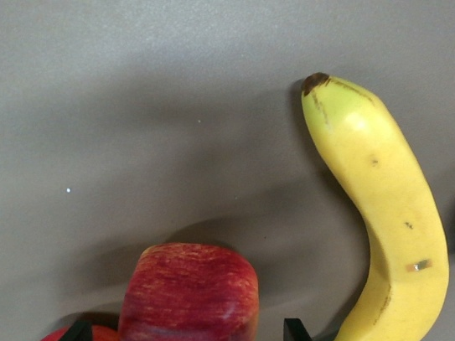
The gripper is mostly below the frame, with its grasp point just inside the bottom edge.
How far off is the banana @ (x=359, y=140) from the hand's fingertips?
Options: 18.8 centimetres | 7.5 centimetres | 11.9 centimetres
11.9 centimetres
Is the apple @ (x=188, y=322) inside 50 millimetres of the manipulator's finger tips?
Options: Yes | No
Yes
